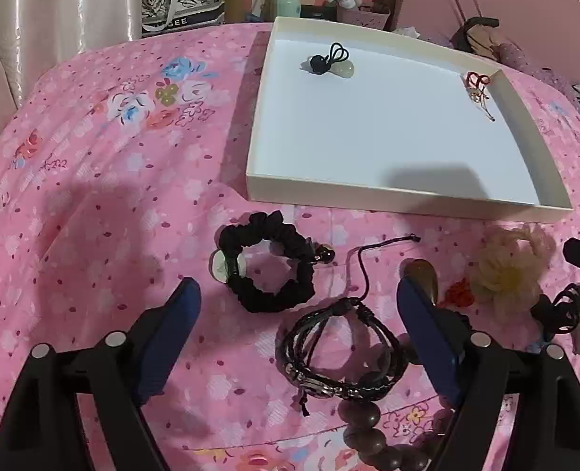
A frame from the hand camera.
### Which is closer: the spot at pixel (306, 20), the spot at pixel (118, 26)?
The spot at pixel (306, 20)

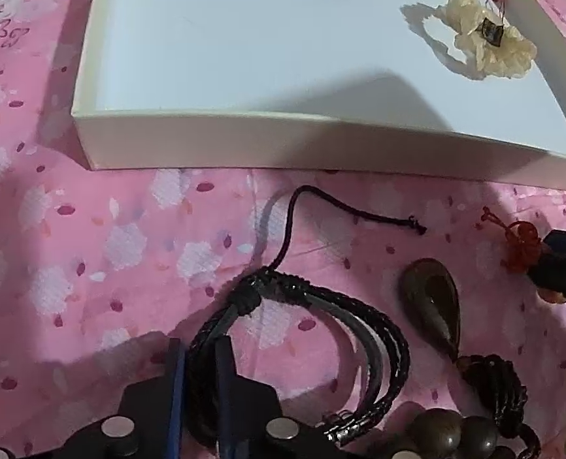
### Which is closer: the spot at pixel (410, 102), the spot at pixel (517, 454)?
The spot at pixel (517, 454)

